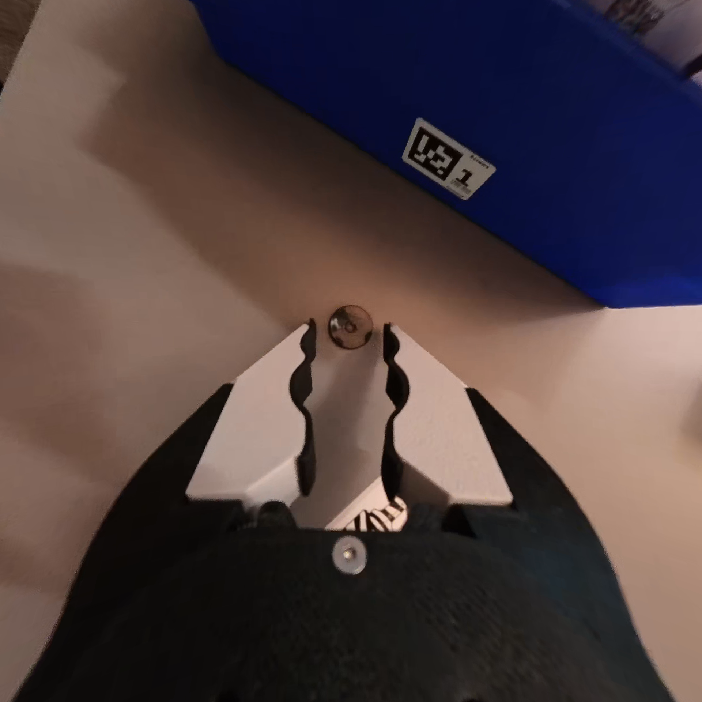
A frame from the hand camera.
<question>Report the depth value at the blue bin near x=494, y=114.
a: 5.0 cm b: 10.2 cm</question>
<answer>b: 10.2 cm</answer>
<question>Report the depth value at the spot at x=209, y=108.
a: 7.2 cm b: 15.7 cm</question>
<answer>b: 15.7 cm</answer>
<question>Report the depth value at the spot at x=493, y=109.
a: 3.7 cm b: 10.1 cm c: 2.3 cm d: 6.1 cm</question>
<answer>b: 10.1 cm</answer>
<question>Report the depth value at the spot at x=444, y=109.
a: 24.4 cm b: 11.2 cm</question>
<answer>b: 11.2 cm</answer>
